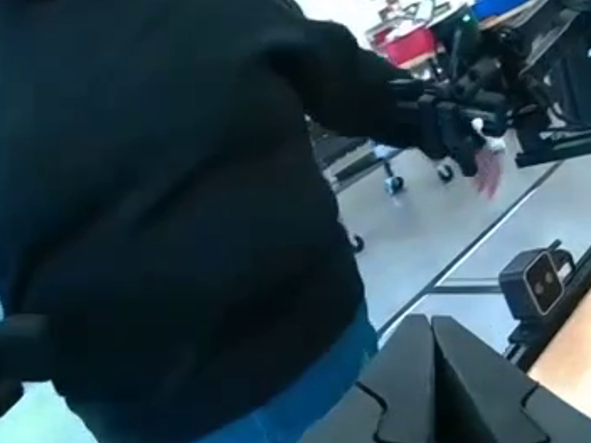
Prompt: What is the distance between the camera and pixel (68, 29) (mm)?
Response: 510

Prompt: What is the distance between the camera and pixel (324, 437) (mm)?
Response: 60

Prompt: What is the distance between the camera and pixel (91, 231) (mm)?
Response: 506

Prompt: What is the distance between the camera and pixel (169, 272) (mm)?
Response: 512

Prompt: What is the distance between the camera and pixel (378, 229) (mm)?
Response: 4133

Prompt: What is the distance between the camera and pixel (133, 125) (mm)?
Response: 503

